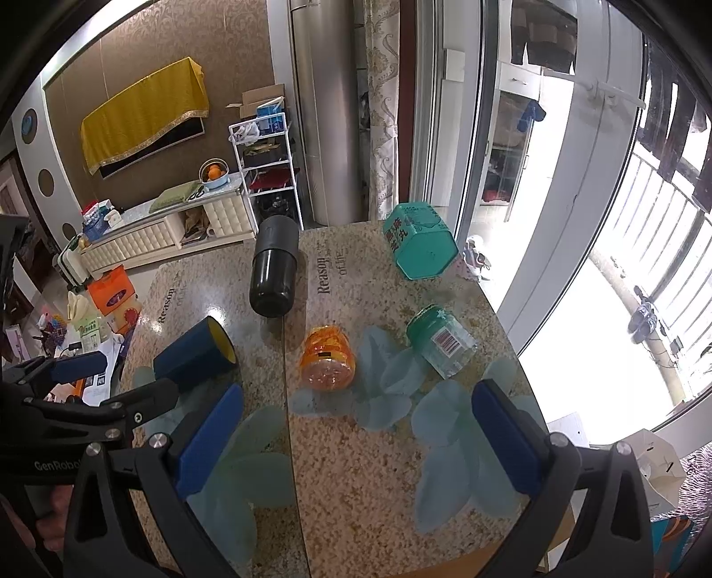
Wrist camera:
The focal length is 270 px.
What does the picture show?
Black gripper arms with blue pads reach over a speckled, flower-patterned tabletop holding several containers, with a room and a bright balcony behind.
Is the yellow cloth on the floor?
No, it's up by the wall
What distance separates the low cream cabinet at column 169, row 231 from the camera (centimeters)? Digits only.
155
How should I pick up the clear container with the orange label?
Grip its sides gently
